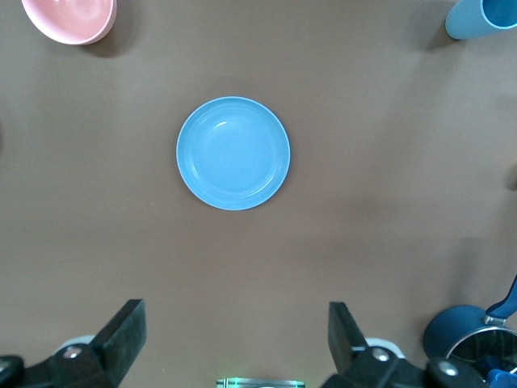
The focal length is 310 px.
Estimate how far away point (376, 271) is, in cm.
62.2
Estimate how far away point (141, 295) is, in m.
0.63
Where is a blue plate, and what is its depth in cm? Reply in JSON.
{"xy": [232, 149], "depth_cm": 56.0}
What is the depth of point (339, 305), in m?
0.14
